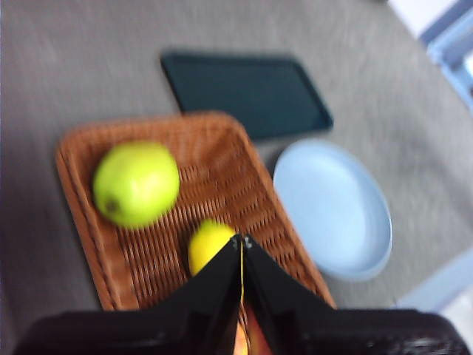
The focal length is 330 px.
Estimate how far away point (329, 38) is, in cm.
73.1
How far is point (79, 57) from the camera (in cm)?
41.7
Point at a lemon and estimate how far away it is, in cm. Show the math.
Pixel: (207, 245)
Endpoints: (188, 259), (223, 223)
Span in the image = sqrt((223 - 188)^2 + (259 - 223)^2) = 50 px
Real span: about 4.7 cm
Depth = focal length * real span / span in the image = 330 * 4.7 / 50 = 31.0 cm
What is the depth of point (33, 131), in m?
0.350
